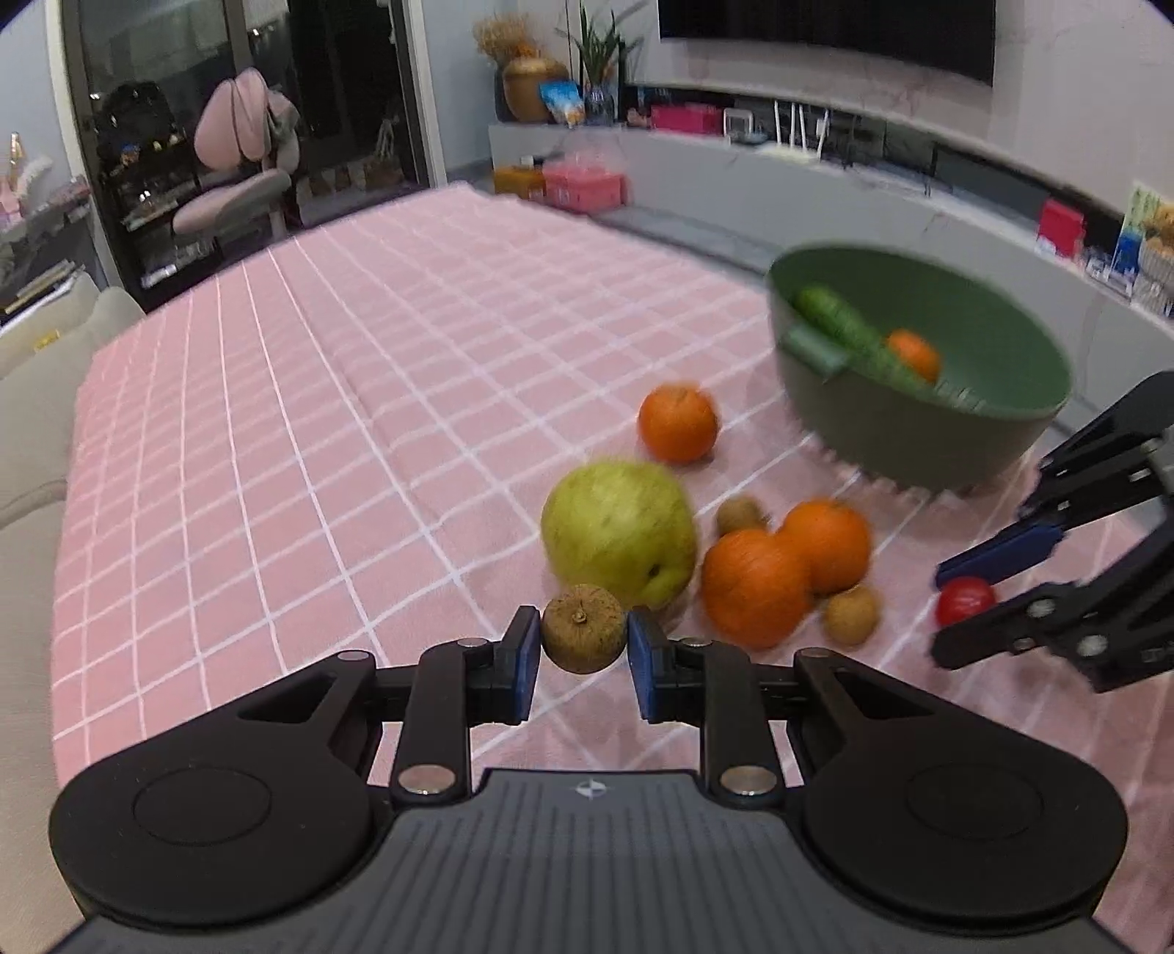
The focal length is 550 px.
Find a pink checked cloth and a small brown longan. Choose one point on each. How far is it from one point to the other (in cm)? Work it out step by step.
Pink checked cloth: at (294, 453), depth ≈ 33.3 cm
Small brown longan: at (585, 628), depth ≈ 13.2 cm
Offset in the image plane ≈ 20.6 cm
Depth offset = 33.3 − 13.2 = 20.1 cm
Straight-line distance = √(offset in the image plane² + depth offset²) = √(20.6² + 20.1²) = 28.8 cm
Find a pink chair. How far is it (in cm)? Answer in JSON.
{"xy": [232, 209], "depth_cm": 142.4}
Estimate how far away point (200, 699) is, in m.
0.21
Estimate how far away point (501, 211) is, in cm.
68.6
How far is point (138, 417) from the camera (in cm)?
40.3
